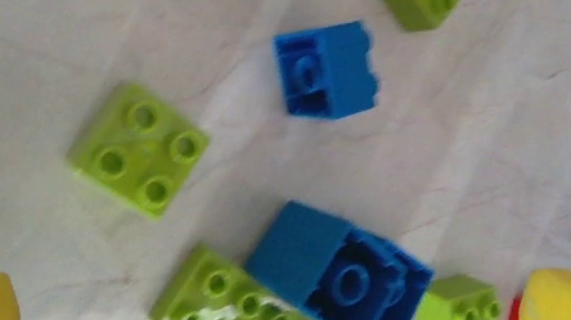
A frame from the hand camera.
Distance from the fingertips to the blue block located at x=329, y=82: 9cm.
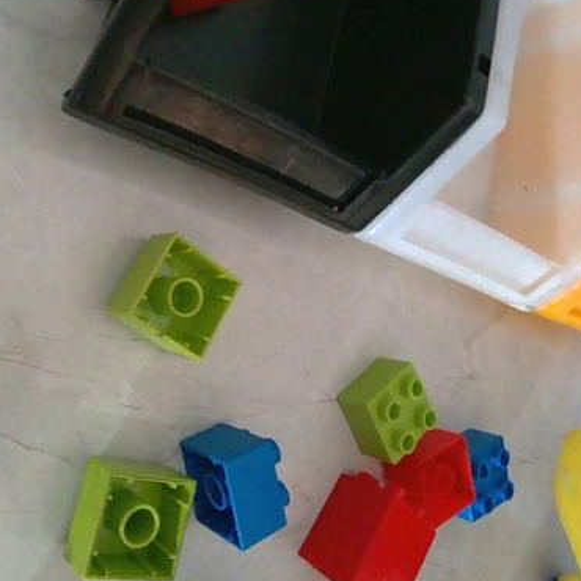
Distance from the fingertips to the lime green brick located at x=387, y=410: 17cm.
